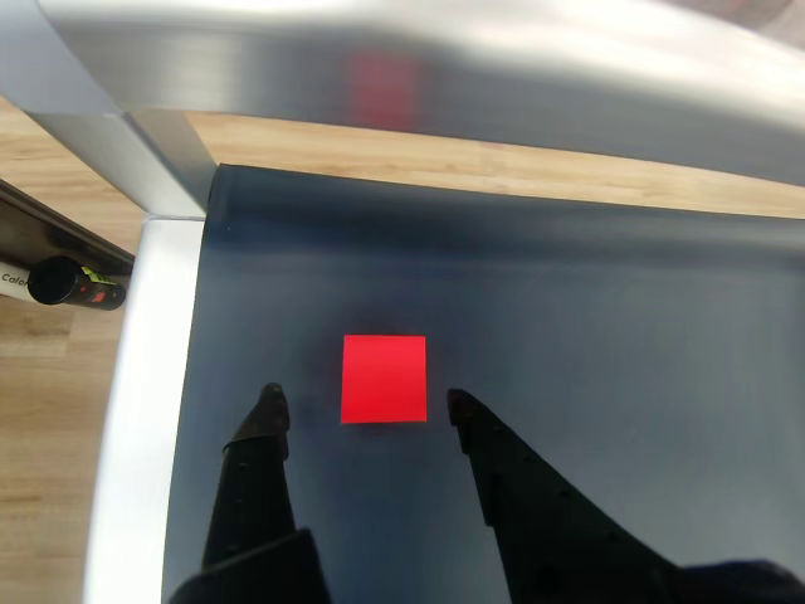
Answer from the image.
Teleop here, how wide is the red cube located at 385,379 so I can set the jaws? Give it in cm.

Somewhere near 2.9 cm.

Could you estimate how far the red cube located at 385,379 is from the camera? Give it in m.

0.109 m or so.

